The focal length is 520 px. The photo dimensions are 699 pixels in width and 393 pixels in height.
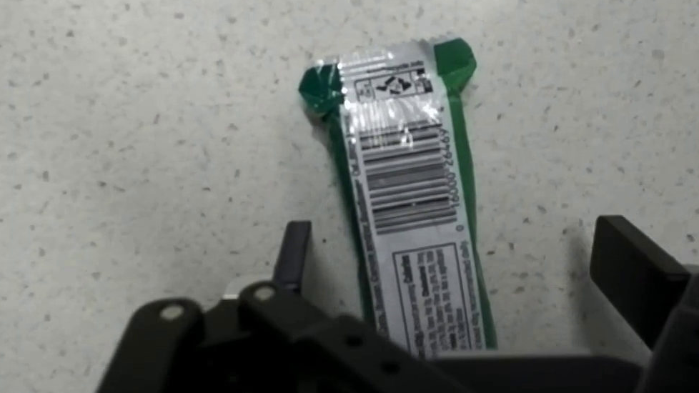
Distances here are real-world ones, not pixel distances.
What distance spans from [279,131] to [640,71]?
120 millimetres

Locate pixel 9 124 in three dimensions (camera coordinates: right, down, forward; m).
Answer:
(-0.117, -0.025, 0.180)

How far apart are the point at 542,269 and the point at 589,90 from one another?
0.204 ft

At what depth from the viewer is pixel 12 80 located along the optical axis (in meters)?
0.177

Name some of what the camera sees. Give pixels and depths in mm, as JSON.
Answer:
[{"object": "packet", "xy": [408, 171], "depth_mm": 155}]

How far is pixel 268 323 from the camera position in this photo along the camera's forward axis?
0.103 meters

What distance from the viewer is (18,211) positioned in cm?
18.6

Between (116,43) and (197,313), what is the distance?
4.31 inches

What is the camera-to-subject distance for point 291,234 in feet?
0.489

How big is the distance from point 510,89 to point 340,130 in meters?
0.060

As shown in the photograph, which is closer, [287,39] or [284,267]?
[284,267]

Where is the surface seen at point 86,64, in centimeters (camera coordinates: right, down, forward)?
(-8.8, -4.4, 17.5)

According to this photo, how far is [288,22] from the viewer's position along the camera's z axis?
170mm

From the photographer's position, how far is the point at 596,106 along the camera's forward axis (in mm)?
170

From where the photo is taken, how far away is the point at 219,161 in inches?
7.06

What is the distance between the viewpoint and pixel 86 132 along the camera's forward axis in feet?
0.589

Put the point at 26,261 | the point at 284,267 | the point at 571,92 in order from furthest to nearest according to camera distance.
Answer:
1. the point at 26,261
2. the point at 571,92
3. the point at 284,267

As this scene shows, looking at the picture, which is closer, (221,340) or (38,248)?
(221,340)
